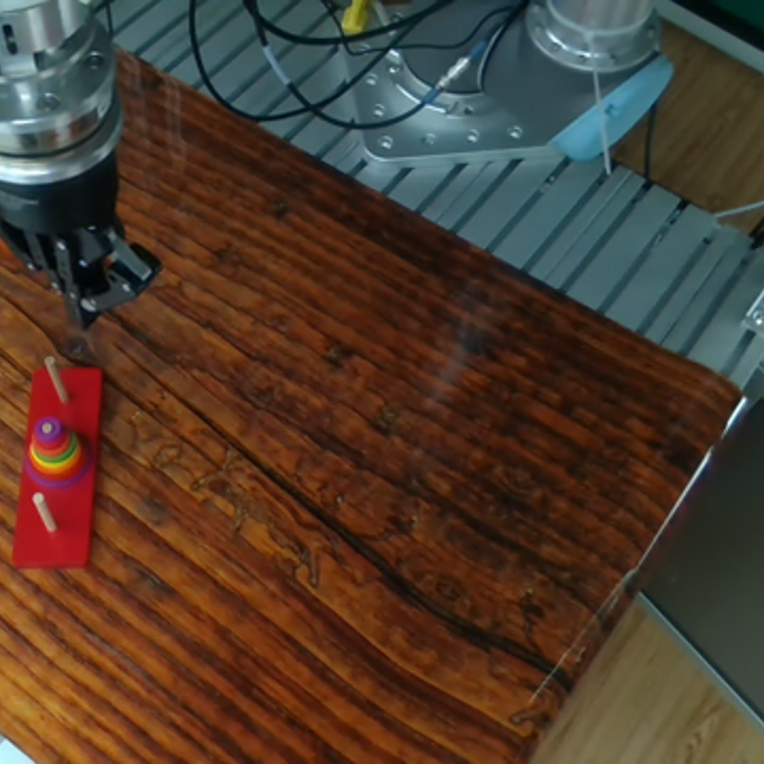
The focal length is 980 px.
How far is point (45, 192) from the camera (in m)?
0.50
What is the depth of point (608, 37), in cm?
80.3
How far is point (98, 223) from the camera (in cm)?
53.9
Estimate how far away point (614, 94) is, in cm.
84.5
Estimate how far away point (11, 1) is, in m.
0.41
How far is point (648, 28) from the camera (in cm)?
80.6
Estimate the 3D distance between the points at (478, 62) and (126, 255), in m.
0.51
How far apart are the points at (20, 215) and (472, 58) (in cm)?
56.4
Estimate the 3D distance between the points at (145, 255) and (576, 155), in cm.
50.6
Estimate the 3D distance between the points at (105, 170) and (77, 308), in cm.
13.2
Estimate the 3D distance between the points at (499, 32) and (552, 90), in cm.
8.0
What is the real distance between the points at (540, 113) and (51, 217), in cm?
54.9
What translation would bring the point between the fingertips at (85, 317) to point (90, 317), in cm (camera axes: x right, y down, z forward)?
0.6, 0.1, -2.0
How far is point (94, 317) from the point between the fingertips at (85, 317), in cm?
2.2
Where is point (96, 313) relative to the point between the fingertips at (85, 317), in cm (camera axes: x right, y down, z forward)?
1.0, -0.1, -2.0
